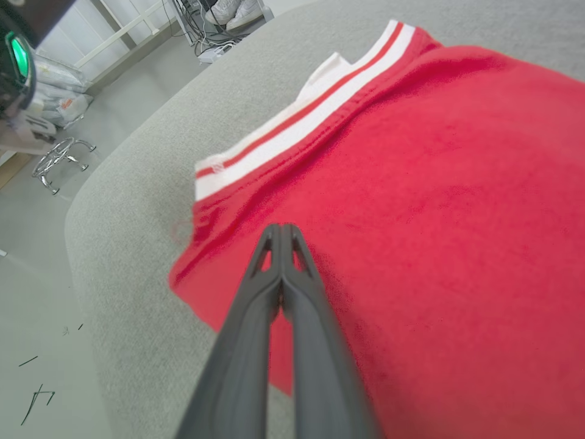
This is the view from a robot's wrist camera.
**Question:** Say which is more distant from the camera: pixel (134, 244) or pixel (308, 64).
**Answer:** Pixel (308, 64)

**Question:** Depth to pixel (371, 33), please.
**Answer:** 25.6 cm

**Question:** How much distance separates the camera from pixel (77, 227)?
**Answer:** 23.7 cm

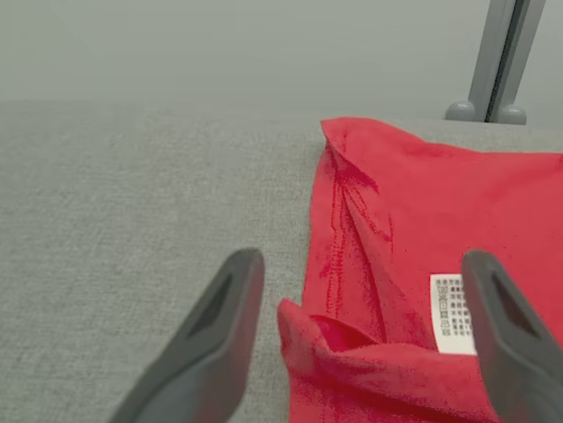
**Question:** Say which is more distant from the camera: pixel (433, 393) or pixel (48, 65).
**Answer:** Pixel (48, 65)

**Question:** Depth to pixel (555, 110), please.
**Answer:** 68.0 cm

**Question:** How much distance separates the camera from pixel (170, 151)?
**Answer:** 35.6 cm

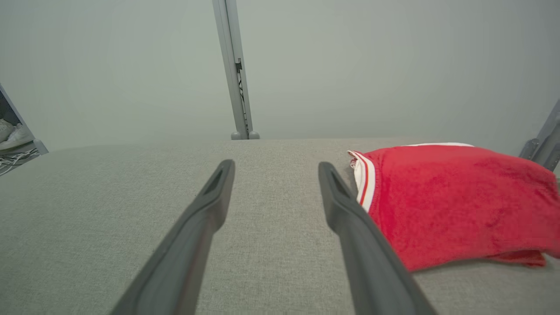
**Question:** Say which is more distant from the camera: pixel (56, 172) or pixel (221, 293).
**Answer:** Pixel (56, 172)

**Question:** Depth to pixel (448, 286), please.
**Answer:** 20.2 cm

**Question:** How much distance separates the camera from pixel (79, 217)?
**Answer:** 30.4 cm

